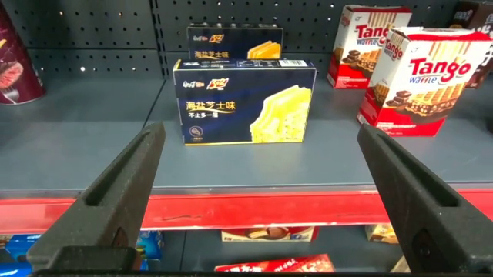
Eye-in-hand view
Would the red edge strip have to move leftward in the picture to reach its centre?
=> yes
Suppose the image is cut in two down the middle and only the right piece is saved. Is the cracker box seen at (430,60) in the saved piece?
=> yes
